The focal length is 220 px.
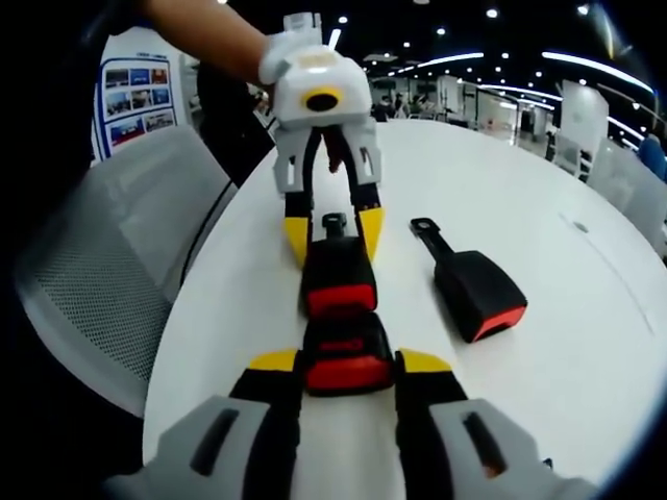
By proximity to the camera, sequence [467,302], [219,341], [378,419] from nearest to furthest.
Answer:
1. [378,419]
2. [467,302]
3. [219,341]

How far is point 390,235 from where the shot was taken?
23.0 centimetres

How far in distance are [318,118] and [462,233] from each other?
0.190m

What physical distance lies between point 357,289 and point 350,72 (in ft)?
0.488

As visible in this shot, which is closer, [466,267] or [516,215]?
[466,267]

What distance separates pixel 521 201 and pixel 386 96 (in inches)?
248.47

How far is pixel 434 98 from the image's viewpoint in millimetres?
4324

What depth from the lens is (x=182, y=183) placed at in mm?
287

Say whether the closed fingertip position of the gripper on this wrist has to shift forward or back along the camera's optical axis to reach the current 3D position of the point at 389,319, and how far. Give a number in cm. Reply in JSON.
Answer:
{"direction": "forward", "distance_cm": 2.5}

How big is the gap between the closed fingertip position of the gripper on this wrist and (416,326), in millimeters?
53

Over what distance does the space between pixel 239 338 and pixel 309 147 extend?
171 mm

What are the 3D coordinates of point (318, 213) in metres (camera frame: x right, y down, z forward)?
(-0.030, -0.055, 0.282)

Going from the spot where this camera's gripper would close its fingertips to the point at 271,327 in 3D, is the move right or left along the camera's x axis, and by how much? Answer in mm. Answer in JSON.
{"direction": "left", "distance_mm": 56}

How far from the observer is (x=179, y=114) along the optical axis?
4.589 ft

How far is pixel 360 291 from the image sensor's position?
0.138 metres

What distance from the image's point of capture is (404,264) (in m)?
0.194

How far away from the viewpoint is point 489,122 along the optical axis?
389.9 centimetres

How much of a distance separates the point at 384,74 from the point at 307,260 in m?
6.816

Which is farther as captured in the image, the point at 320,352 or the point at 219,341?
the point at 219,341

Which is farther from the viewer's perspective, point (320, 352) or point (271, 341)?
point (271, 341)

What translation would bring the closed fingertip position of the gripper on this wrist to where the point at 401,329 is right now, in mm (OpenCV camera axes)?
(38, -10, 17)

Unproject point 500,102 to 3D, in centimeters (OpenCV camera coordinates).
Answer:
(406.6, -389.7, 343.4)

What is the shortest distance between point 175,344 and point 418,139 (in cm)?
83.9

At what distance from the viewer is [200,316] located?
0.535 ft

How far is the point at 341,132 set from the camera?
172 millimetres

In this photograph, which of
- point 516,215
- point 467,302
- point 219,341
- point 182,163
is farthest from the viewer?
point 182,163

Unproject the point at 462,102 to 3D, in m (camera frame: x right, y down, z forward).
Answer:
(3.160, -3.994, 4.068)
